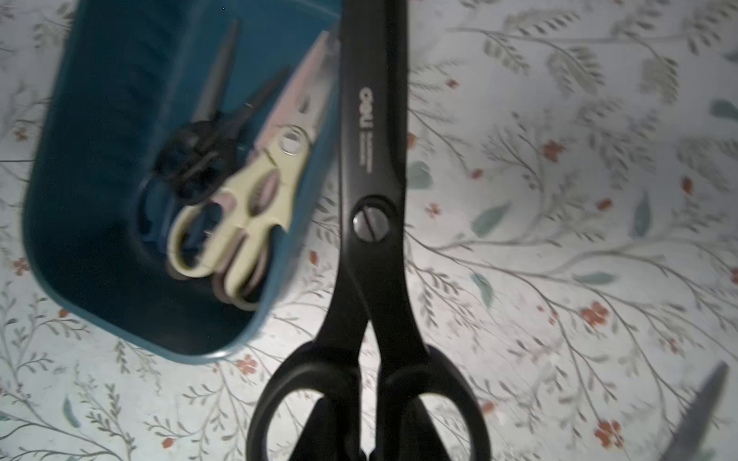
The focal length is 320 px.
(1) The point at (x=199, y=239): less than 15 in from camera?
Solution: Yes
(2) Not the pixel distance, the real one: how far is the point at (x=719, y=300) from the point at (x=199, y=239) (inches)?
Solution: 13.7 in
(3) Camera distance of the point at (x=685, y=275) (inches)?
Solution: 7.9 in
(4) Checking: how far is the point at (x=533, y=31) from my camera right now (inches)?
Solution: 8.3 in
